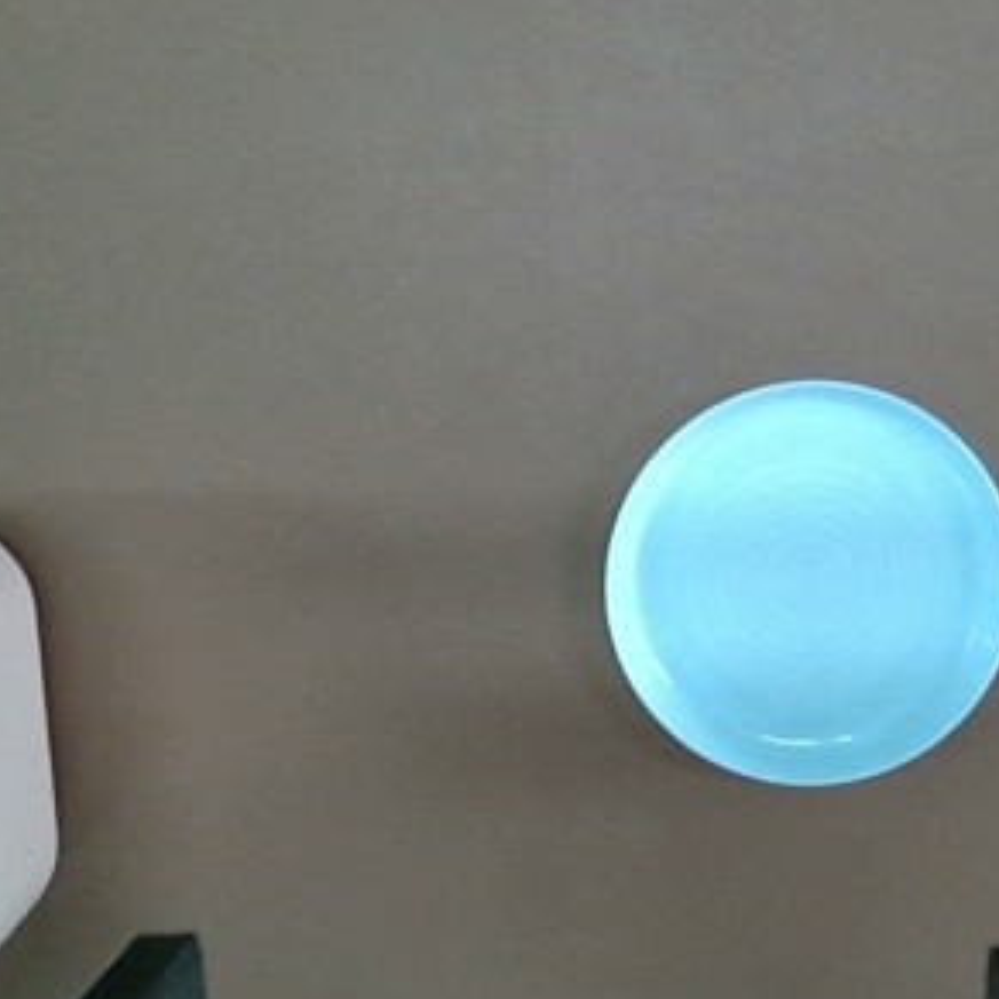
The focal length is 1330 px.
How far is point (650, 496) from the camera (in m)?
0.592
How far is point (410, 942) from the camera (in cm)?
63.5
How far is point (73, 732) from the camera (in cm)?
61.8
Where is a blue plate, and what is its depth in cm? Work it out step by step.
Pixel: (811, 581)
Edges: (811, 382), (811, 784)
Size in the image = 784 - 382 = 402 px
Physical size ≈ 18.3 cm
Depth = focal length · physical size / size in the image = 1330 · 18.3 / 402 = 60.5 cm
